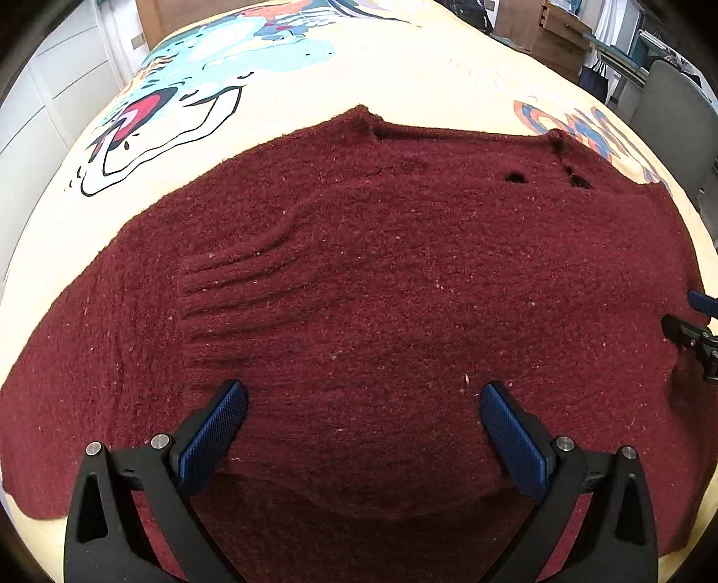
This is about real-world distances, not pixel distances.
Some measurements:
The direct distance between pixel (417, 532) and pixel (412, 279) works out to 4 inches.
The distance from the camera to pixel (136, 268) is 5 inches.
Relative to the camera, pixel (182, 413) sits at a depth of 4 inches.
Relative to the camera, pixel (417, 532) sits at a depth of 3 inches.
